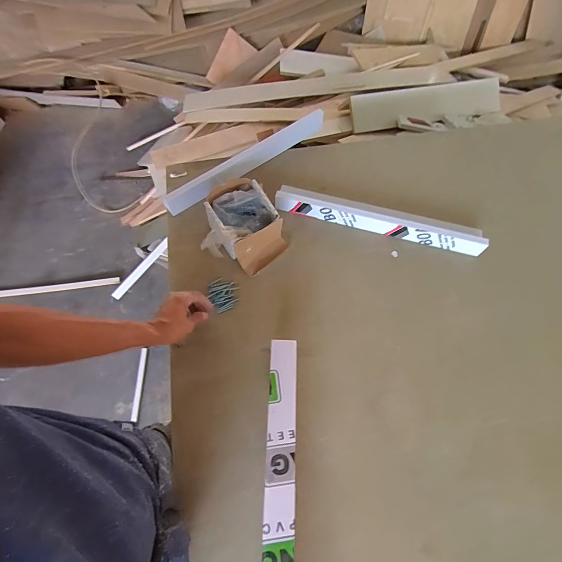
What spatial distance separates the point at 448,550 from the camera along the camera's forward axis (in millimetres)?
501

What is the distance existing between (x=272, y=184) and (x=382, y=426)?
0.59 meters

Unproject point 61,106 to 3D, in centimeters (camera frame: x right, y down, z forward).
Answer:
(-138.6, -110.3, 203.0)

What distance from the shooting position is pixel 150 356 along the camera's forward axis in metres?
1.40

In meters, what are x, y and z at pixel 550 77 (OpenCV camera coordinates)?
(1.483, -1.122, 1.768)

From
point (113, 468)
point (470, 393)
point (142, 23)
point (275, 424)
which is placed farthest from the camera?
point (142, 23)

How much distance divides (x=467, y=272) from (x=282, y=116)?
1.03 metres

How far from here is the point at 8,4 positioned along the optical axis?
144.1cm

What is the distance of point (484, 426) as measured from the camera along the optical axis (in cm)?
57.6

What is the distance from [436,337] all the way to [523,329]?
15.4cm

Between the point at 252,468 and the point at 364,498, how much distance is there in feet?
0.64

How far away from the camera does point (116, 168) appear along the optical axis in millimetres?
1940

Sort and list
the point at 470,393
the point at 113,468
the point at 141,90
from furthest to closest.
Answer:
the point at 141,90 > the point at 470,393 > the point at 113,468

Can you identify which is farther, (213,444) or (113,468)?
(213,444)

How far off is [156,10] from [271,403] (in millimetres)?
1807

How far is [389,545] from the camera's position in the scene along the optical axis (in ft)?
1.68

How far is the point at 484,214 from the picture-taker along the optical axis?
79.5cm

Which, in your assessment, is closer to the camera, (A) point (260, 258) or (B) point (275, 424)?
(B) point (275, 424)

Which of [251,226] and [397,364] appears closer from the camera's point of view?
[397,364]

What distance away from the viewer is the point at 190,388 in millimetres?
612

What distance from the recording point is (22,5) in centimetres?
144.1

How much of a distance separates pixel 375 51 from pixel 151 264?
1518 millimetres

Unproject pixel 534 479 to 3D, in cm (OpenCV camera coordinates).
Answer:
(42.6, 33.5, 54.1)
